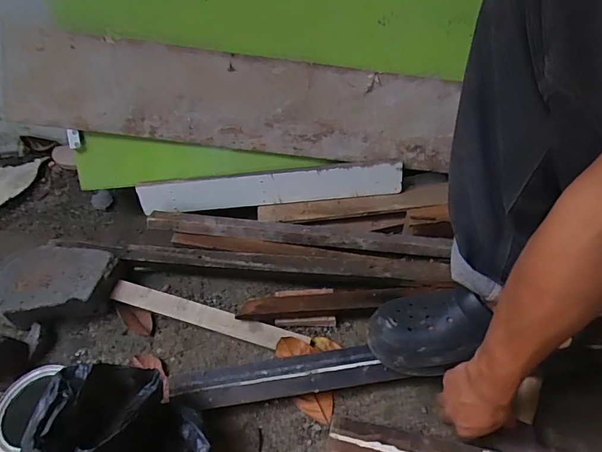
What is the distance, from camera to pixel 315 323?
2.268ft

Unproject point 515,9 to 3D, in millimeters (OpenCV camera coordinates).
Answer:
(158, -159, 311)

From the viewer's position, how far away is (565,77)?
11.73 inches

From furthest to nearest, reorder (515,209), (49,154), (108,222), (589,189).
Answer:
(49,154), (108,222), (515,209), (589,189)

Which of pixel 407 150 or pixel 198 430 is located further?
pixel 407 150

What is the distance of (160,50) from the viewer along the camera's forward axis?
73.9cm

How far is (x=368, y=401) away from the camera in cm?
61.7

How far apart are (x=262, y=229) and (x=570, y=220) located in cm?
52.8

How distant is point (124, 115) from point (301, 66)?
0.34 meters

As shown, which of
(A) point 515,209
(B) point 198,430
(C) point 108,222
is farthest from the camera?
(C) point 108,222

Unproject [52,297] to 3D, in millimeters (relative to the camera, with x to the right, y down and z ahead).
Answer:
(-401, 114, 682)

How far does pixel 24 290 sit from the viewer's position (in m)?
0.69

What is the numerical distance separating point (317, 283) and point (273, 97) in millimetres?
350

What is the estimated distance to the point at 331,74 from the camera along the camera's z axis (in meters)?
0.78

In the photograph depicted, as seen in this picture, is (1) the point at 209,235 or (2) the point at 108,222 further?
(2) the point at 108,222

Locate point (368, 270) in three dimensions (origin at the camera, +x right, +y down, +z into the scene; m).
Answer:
(0.111, 0.073, 0.694)

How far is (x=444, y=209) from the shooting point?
0.77 m

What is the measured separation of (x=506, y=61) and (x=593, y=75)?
0.07m

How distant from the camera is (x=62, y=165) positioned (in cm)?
97.2

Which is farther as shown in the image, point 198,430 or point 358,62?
point 358,62

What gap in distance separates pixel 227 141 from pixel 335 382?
1.527 ft

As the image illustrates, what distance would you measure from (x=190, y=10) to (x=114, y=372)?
654 mm

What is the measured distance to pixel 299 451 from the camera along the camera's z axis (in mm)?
584
